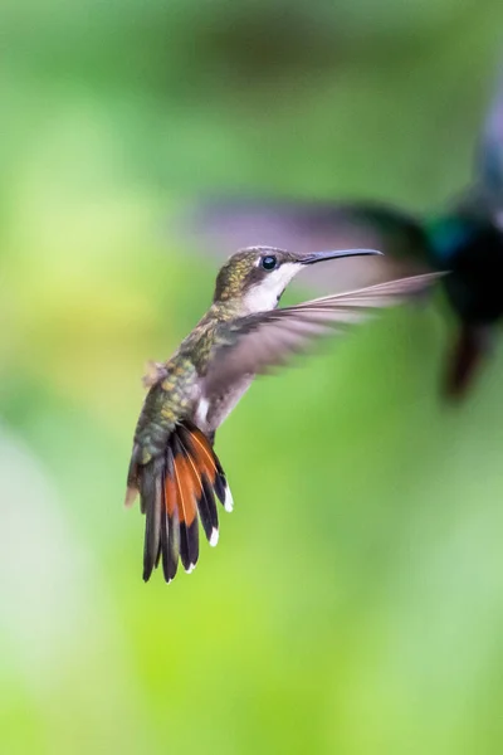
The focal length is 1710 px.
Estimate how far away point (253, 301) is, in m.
0.272
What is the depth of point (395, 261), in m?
0.359
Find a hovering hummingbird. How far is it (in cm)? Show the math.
Location: (221, 385)
Edge pixels: (143, 576), (320, 252)
Apparent size = √((320 - 143)² + (576 - 252)²) = 369 px
Real size ≈ 6.0 cm
Distance = focal length × real size / apparent size = 1710 × 6.0 / 369 = 27.8 cm
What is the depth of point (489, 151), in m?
0.385
